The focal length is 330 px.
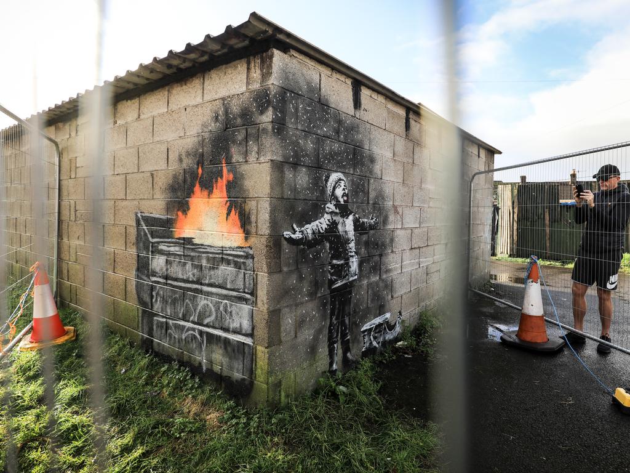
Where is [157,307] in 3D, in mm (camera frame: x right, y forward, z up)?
(-1626, 3457, -735)

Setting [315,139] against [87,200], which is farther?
[87,200]

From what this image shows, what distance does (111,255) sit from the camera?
13.3 feet

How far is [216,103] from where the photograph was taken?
9.41 feet

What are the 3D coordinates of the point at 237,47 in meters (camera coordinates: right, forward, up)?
(-0.62, 2.65, 1.49)

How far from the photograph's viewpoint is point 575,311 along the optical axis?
13.2 ft

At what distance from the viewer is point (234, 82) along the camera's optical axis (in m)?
2.74

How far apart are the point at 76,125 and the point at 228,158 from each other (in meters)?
3.41

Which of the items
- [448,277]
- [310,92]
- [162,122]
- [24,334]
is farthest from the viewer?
[448,277]

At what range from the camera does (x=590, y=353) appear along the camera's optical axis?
381 centimetres

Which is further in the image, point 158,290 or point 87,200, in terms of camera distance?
point 87,200

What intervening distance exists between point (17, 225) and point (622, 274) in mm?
12151

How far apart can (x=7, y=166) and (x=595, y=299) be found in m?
9.66

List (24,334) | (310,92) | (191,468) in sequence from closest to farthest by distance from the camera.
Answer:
(191,468) < (310,92) < (24,334)

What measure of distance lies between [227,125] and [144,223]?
5.21 ft

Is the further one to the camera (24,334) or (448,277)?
(448,277)

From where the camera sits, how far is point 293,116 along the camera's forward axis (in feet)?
8.68

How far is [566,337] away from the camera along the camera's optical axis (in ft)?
13.7

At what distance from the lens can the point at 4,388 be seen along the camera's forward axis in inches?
118

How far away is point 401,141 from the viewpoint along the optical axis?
161 inches

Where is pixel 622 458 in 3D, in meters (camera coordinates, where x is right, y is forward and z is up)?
(2.05, 2.23, -1.48)

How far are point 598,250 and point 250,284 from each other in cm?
378

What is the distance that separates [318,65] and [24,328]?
15.4 ft
